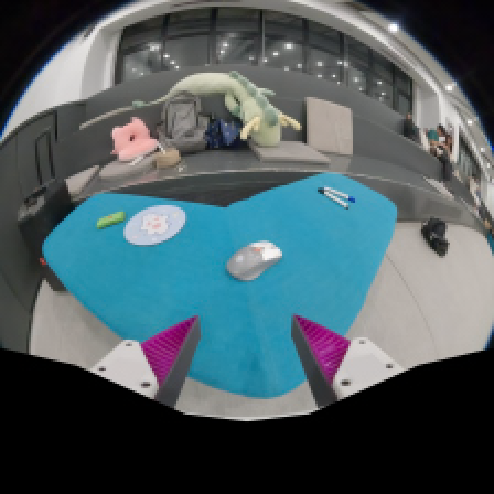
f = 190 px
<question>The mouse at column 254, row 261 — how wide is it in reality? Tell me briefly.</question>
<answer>Approximately 5.9cm.</answer>
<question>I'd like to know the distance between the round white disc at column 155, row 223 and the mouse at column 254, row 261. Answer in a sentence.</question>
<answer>My estimate is 33.1cm.</answer>
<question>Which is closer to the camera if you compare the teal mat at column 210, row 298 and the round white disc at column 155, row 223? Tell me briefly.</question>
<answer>Closer: the teal mat</answer>
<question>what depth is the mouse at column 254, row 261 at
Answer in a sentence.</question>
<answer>The camera is 38.6cm from the mouse at column 254, row 261.</answer>
